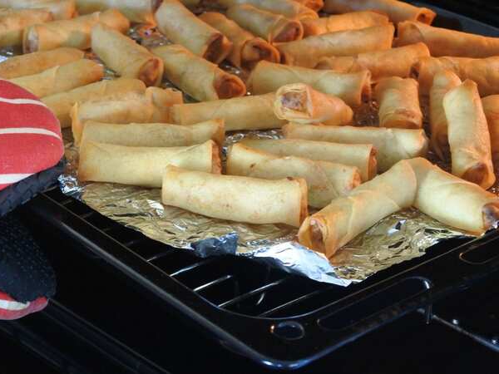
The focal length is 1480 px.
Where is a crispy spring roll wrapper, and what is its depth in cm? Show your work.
Position in the image: (373, 136)
Endpoints: (282, 128), (427, 148)
Size in pixels = sqrt((427 - 282)^2 + (148 - 128)^2) = 146 px
Actual size ≈ 9.9 cm
Distance = focal length * actual size / size in pixels = 1480 * 9.9 / 146 = 100.4 cm
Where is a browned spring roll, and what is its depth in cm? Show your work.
Position in the image: (236, 197)
Endpoints: (161, 189), (306, 205)
Size in pixels = sqrt((306 - 161)^2 + (205 - 189)^2) = 146 px
Actual size ≈ 9.1 cm
Distance = focal length * actual size / size in pixels = 1480 * 9.1 / 146 = 92.2 cm
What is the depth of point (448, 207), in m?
0.929
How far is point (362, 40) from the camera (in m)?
1.162
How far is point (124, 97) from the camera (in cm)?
104.0
